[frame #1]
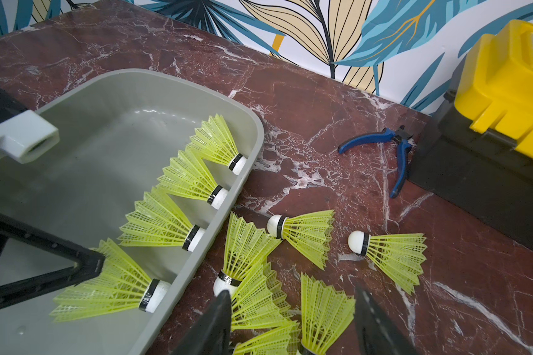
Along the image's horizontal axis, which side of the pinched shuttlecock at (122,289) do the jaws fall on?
right
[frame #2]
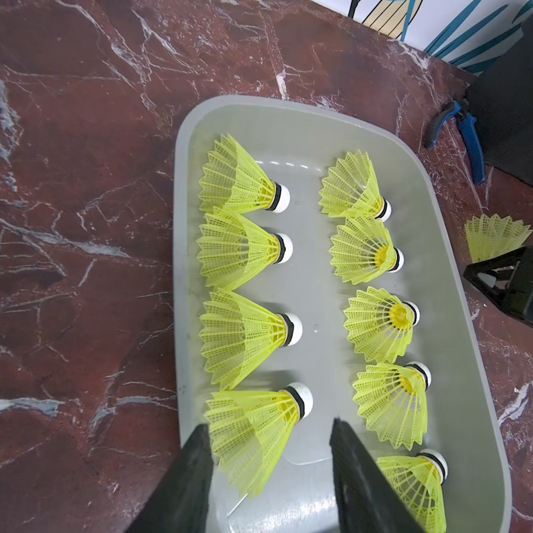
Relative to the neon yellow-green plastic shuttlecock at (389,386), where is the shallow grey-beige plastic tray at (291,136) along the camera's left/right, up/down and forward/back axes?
8.9 cm to the left; 21.8 cm up; 1.0 cm forward
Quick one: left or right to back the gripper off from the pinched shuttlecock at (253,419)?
right
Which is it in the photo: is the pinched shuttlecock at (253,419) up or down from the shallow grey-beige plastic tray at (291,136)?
down
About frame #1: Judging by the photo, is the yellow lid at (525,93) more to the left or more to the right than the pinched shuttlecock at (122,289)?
right
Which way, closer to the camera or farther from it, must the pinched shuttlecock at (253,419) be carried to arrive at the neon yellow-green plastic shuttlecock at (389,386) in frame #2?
farther
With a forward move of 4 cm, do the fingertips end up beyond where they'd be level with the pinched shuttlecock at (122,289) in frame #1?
no
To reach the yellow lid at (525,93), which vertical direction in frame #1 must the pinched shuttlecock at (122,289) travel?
up
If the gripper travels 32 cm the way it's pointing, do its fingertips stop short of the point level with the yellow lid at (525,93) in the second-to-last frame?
no
